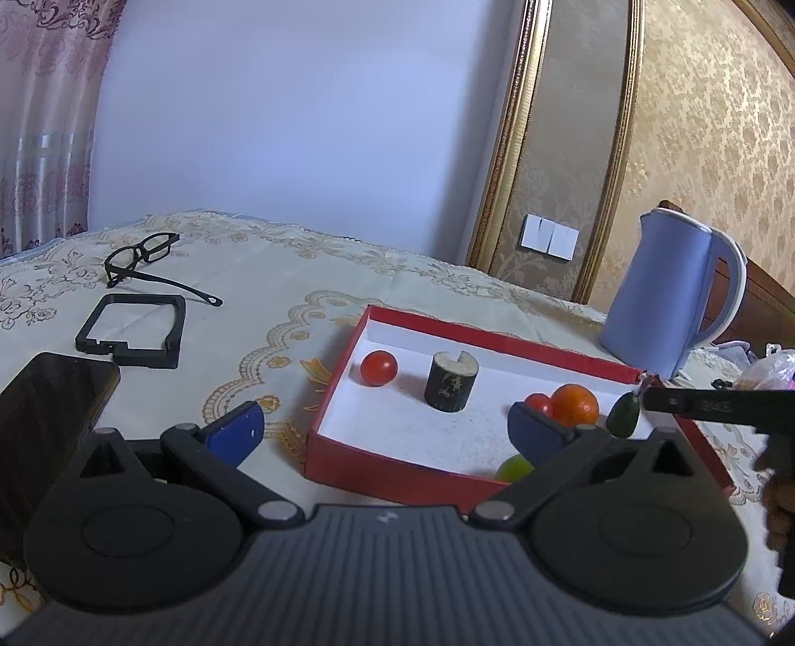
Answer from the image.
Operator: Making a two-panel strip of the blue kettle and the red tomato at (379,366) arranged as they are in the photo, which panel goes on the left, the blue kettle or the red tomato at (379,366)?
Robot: The red tomato.
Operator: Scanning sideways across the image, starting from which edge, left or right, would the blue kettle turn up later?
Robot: Left.
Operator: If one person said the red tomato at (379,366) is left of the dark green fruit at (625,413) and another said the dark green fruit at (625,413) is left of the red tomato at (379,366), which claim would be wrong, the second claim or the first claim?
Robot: The second claim.
